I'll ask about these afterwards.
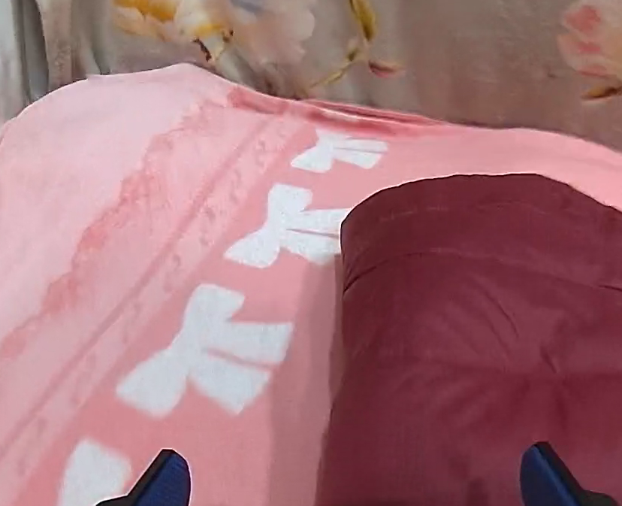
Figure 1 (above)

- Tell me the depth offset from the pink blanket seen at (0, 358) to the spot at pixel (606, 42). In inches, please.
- About 3.7 in
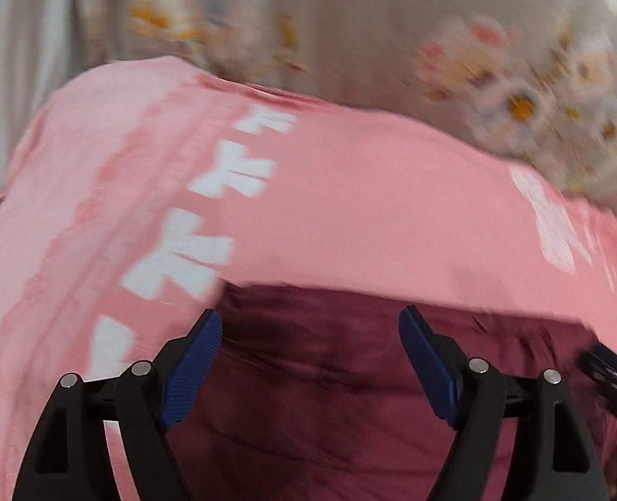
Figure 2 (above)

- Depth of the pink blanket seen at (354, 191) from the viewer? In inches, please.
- About 14.7 in
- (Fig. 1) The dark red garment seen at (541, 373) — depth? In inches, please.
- About 6.9 in
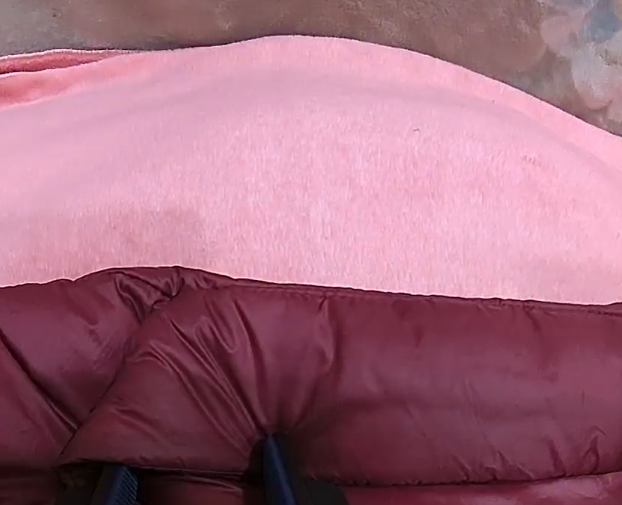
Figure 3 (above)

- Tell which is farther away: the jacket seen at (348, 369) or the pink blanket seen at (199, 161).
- The pink blanket
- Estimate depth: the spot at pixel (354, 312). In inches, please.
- About 4.4 in
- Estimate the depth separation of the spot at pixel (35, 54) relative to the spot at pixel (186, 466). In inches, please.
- About 5.3 in
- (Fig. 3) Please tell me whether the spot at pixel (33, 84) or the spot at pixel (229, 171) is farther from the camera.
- The spot at pixel (33, 84)
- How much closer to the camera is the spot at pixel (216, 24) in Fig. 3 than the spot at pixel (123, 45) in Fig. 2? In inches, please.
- 5.0 in
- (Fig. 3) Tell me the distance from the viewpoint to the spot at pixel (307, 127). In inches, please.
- About 7.1 in
